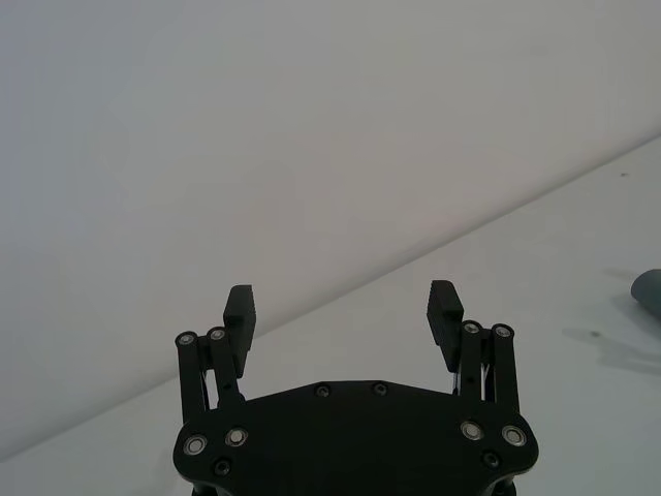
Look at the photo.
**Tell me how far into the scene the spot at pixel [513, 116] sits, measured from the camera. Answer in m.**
Roughly 0.469 metres from the viewpoint.

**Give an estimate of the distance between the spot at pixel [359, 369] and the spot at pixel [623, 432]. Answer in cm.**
That's roughly 17.0 centimetres.

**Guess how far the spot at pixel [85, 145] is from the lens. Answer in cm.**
26.8 centimetres from the camera.

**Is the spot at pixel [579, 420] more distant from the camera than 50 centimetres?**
no

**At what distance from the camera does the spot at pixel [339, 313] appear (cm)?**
Close to 36.9 centimetres.

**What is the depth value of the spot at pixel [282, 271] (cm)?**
The spot at pixel [282, 271] sits about 37.5 centimetres away.

